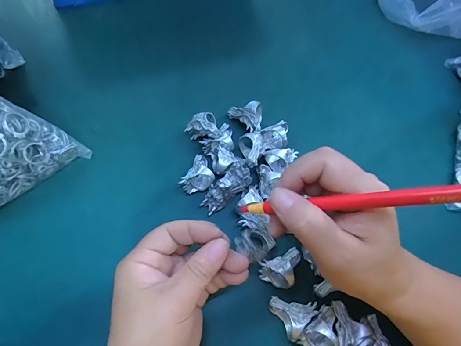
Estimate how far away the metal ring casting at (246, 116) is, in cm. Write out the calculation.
Endpoints: (226, 113), (262, 113)
Physical size ~ 3.8 cm
Size in the image = 262 - 226 = 36 px
Focal length ~ 330 px
Depth = focal length * physical size / size in the image = 330 * 3.8 / 36 = 34.8 cm
